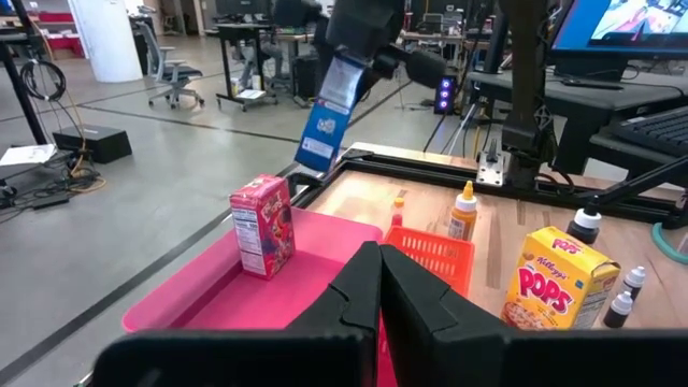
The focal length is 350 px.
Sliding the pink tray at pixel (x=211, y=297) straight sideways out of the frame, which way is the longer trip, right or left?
Right.
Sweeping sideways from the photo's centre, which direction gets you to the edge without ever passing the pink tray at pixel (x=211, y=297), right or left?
Right.
